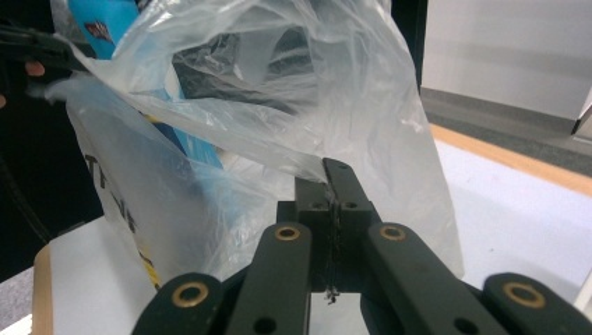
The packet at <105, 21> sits 18.9 centimeters from the camera.
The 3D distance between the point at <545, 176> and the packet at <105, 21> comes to 46.8 centimeters.
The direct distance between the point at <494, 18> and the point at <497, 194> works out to 143.8 centimeters.
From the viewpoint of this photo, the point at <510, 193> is 33.9 centimeters away.
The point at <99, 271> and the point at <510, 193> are 47.6 centimeters apart.
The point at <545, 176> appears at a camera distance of 36.4 centimeters.
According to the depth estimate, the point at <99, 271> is 34.7 centimeters from the camera.
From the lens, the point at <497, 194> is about 34.0 centimeters away.
